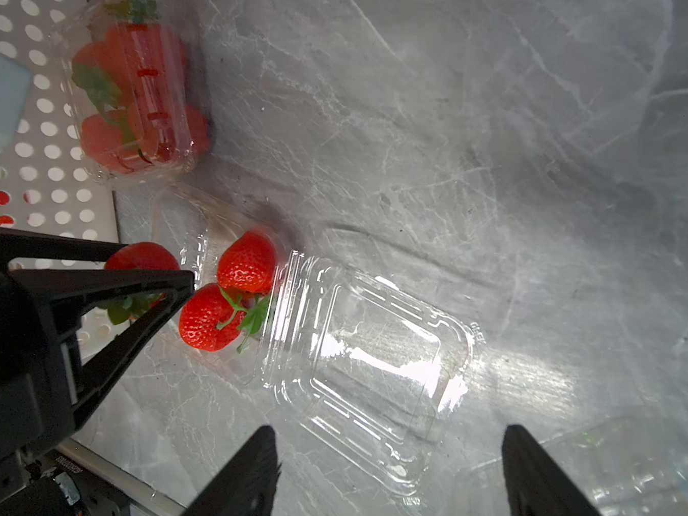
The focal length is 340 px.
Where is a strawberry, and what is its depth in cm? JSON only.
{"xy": [246, 267], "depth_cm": 19.6}
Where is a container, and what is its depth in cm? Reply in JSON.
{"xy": [361, 356], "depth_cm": 21.1}
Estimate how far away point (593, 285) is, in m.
0.156
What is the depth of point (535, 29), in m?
0.150
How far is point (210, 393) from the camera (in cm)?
27.4
